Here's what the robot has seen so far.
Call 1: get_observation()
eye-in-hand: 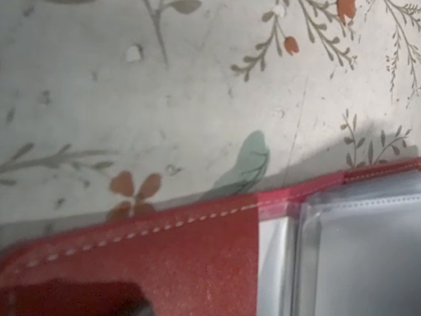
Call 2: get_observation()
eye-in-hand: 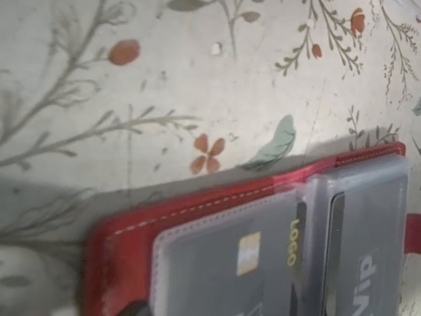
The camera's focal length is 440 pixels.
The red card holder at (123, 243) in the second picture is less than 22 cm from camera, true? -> yes
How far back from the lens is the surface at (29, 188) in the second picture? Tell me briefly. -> 11.5 cm.
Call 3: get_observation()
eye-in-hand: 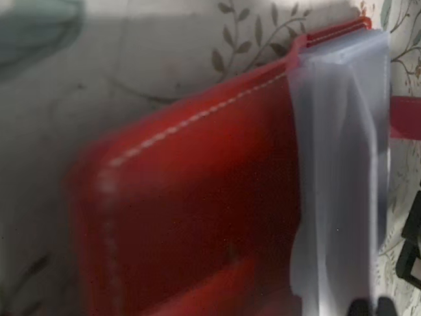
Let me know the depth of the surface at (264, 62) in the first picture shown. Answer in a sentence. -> That's 12.6 cm.
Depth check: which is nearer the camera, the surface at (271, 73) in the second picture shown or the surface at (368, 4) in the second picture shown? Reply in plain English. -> Should be the surface at (271, 73) in the second picture shown.
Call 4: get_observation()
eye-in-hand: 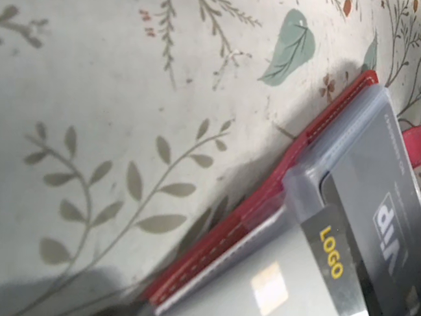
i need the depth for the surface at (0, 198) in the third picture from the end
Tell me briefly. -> Looks like 11.2 cm.
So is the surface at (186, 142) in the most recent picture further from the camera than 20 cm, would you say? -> no
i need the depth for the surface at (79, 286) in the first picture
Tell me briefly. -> Somewhere near 10.5 cm.
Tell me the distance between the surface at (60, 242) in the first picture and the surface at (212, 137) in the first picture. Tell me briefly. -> Looks like 3.8 cm.
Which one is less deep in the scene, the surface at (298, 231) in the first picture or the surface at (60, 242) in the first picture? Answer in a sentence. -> The surface at (60, 242) in the first picture is closer.
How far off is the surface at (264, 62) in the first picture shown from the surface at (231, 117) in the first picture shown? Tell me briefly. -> About 1.8 cm apart.
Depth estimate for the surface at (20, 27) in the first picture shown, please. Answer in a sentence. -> The camera is 9.2 cm from the surface at (20, 27) in the first picture shown.
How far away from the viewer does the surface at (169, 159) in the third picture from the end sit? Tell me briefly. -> 13.5 cm or so.
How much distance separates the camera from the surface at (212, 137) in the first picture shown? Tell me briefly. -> Looks like 12.1 cm.
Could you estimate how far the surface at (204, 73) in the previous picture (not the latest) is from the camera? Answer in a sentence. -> It's roughly 11.3 cm from the lens.
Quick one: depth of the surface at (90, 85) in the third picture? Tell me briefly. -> Close to 9.1 cm.
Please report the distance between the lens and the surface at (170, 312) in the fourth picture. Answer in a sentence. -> It's about 11.5 cm away.
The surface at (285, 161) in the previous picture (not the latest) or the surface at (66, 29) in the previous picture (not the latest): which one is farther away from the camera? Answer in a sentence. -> The surface at (285, 161) in the previous picture (not the latest) is further.
